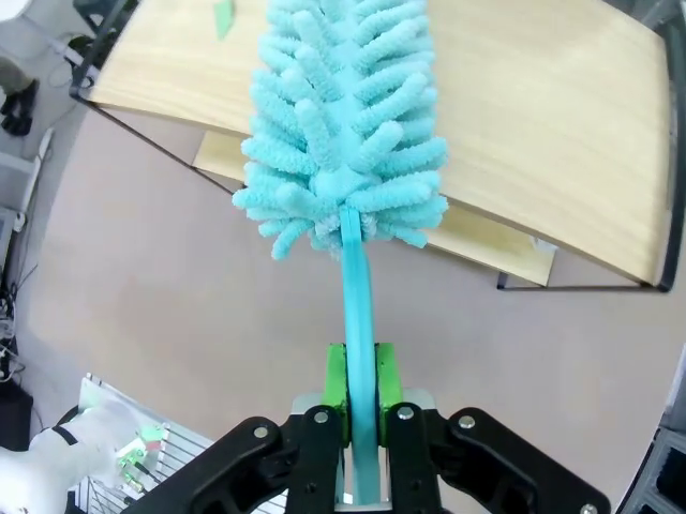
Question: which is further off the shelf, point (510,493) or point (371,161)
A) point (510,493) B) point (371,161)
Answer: A

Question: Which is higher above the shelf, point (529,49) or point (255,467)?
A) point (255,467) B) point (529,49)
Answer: A

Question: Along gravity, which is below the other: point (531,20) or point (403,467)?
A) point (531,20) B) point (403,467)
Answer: A

